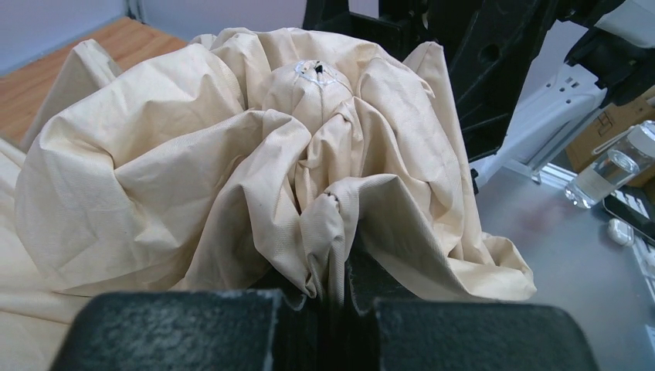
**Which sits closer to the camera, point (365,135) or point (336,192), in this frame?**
point (336,192)

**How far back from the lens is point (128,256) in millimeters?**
96 millimeters

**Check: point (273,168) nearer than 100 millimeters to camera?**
yes

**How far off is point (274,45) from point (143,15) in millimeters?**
898 millimeters

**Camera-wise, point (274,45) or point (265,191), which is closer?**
point (265,191)

